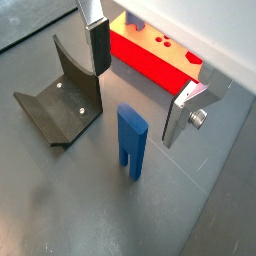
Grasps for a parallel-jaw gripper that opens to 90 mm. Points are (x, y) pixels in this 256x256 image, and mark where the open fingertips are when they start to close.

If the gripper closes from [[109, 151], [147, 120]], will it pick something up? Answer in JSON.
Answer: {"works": true}

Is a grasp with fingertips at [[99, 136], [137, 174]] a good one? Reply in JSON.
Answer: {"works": false, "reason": "slips"}

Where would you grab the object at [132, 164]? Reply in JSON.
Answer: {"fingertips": [[104, 115], [160, 164]]}

